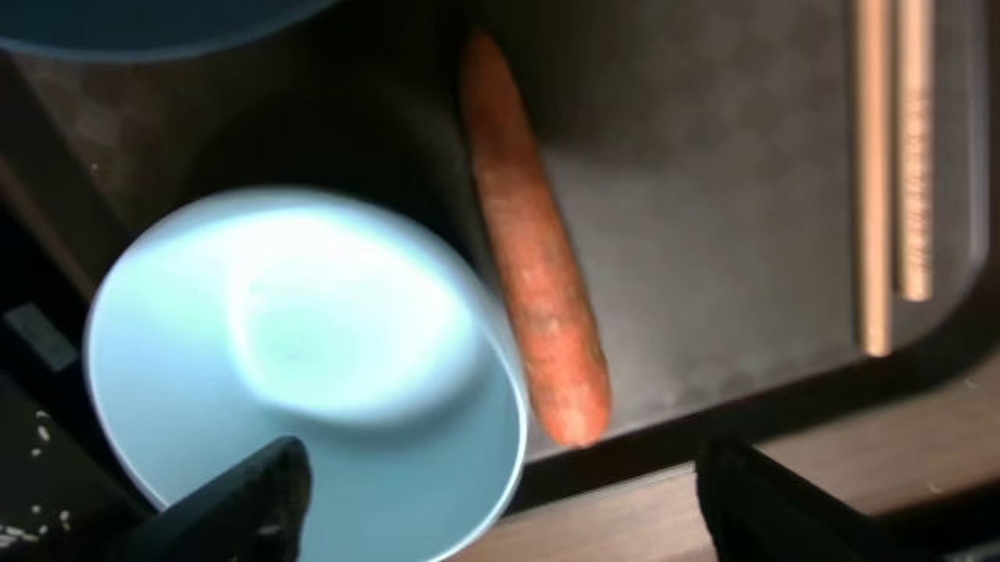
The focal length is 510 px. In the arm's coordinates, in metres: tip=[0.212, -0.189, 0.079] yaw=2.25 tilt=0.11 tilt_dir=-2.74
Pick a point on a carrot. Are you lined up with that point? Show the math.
Carrot: at (553, 322)
Where the gripper would land: (493, 292)
Error right in the image: about 0.018 m
Error up in the image: about 0.001 m
Image right, in the arm's axes = (cos(yaw), sin(yaw)) = (cos(2.25), sin(2.25)) = (-0.628, 0.778)
Image up, in the arm's axes = (-sin(yaw), cos(yaw)) = (-0.778, -0.628)
Move = error right * image right + error up * image up = 0.018 * (-0.628, 0.778) + 0.001 * (-0.778, -0.628) = (-0.012, 0.013) m
New position = tip + move = (0.212, -0.189) + (-0.012, 0.013) = (0.200, -0.176) m
Distance to move = sqrt((-0.012)^2 + 0.013^2) = 0.018 m
Lined up (within 0.02 m)? 0.018 < 0.02, so yes
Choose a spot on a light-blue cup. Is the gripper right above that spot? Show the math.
Light-blue cup: at (297, 319)
Where the gripper would land: (493, 292)
Error right in the image: about -0.066 m
Error up in the image: about -0.007 m
Image right, in the arm's axes = (cos(yaw), sin(yaw)) = (cos(2.25), sin(2.25)) = (-0.628, 0.778)
Image up, in the arm's axes = (-sin(yaw), cos(yaw)) = (-0.778, -0.628)
Move = error right * image right + error up * image up = -0.066 * (-0.628, 0.778) + (-0.007) * (-0.778, -0.628) = (0.047, -0.047) m
New position = tip + move = (0.212, -0.189) + (0.047, -0.047) = (0.259, -0.236) m
Distance to move = sqrt(0.047^2 + (-0.047)^2) = 0.066 m
Lined up (within 0.02 m)? 0.066 >= 0.02, so no
